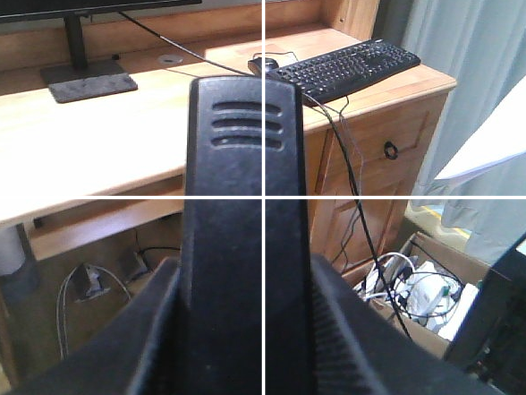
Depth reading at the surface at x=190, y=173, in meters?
It's about 0.113 m away.
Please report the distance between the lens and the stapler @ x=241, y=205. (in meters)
0.110 m, roughly.
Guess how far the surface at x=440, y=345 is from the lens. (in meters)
Somewhere near 1.187 m.
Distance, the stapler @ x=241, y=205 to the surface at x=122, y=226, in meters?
About 0.698 m apart.
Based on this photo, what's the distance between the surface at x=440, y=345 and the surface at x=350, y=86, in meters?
approx 0.709 m
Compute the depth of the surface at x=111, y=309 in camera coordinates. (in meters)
Somewhere near 1.384 m.
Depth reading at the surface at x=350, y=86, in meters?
Depth: 1.025 m.
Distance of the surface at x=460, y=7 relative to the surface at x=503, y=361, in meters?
roughly 1.158 m
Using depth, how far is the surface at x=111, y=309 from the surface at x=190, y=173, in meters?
~1.396 m
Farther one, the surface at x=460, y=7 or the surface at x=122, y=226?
The farther one is the surface at x=460, y=7.
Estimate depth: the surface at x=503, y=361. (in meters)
0.888 m, roughly.
